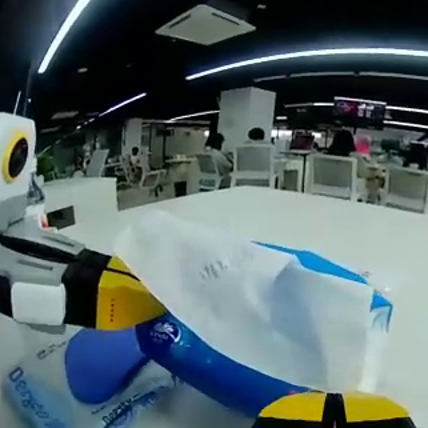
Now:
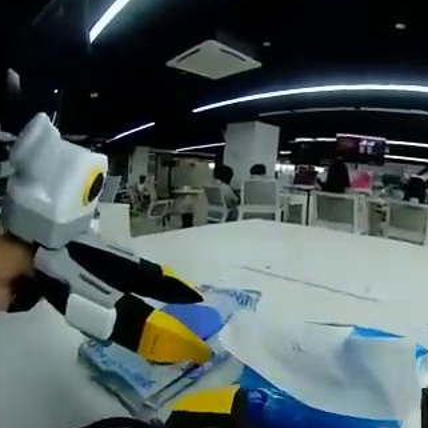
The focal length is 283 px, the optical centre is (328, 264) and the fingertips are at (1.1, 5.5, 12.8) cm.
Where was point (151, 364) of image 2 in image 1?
[76, 403]
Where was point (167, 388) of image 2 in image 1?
out of view
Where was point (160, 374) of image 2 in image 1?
[82, 423]
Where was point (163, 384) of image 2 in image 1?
out of view
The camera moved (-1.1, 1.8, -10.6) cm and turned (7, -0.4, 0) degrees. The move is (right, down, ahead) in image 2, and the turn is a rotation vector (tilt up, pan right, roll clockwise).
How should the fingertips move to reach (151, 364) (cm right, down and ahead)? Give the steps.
Same point in image 1: (76, 403)
Lens distortion: too large to triangulate
Depth by eye ≈ 20.7 cm
Right of the camera ≈ -16.0 cm
Down from the camera ≈ 9.1 cm
Offset = (right, down, depth) − fingertips = (-16.0, 9.1, 20.7) − (1.1, 5.5, 12.8) = (-17.1, 3.6, 7.9) cm
Would the fingertips close on that exact spot? no
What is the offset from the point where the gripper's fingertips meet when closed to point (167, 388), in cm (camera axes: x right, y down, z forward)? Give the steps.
Same point in image 1: out of view, so can't triangulate
Depth by eye ≈ 18.9 cm
Right of the camera ≈ -13.3 cm
Down from the camera ≈ 10.3 cm
Offset = (right, down, depth) − fingertips = (-13.3, 10.3, 18.9) − (1.1, 5.5, 12.8) = (-14.4, 4.8, 6.1) cm
Would the fingertips close on that exact spot? no
